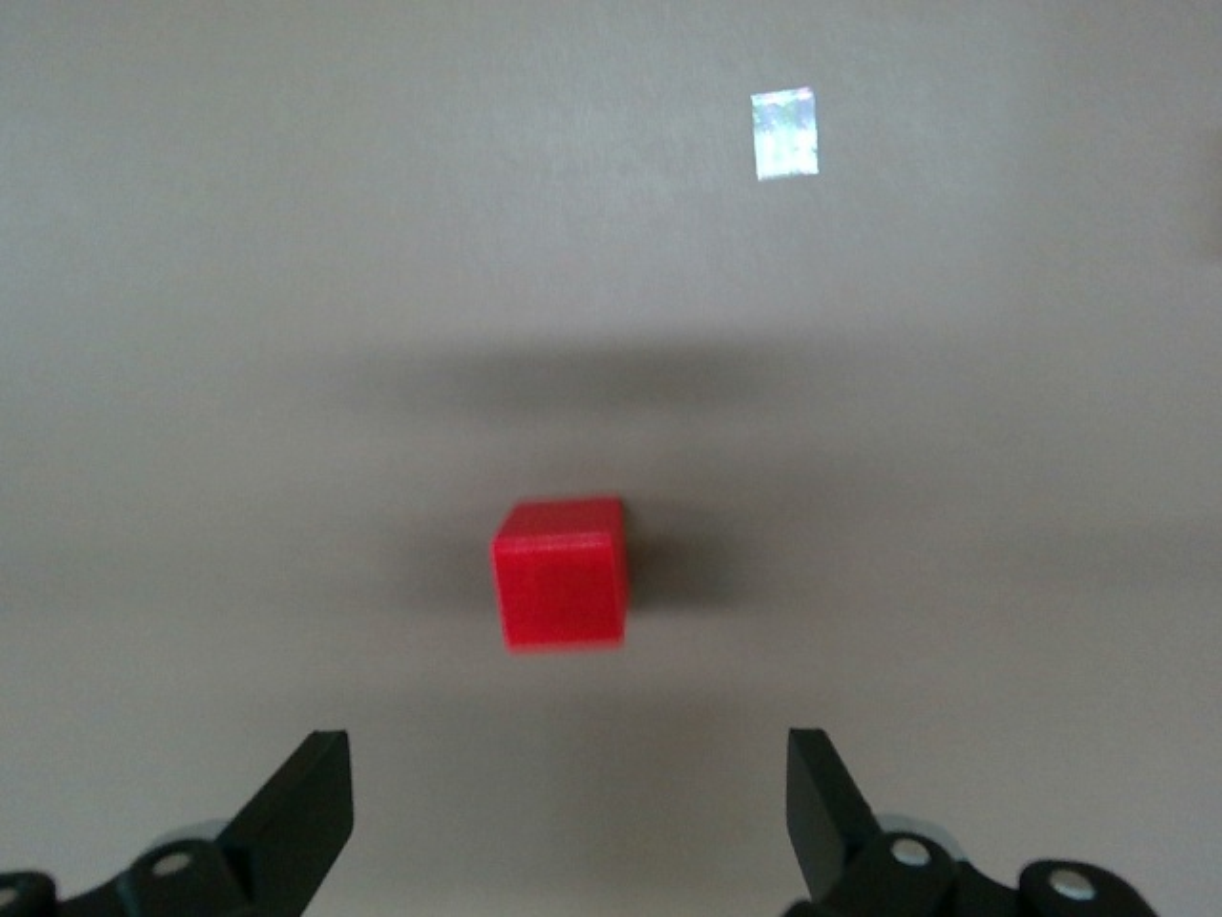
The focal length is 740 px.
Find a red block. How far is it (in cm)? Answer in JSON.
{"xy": [558, 549], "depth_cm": 28.1}
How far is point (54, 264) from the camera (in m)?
0.32
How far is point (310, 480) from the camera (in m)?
0.34
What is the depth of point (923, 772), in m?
0.36
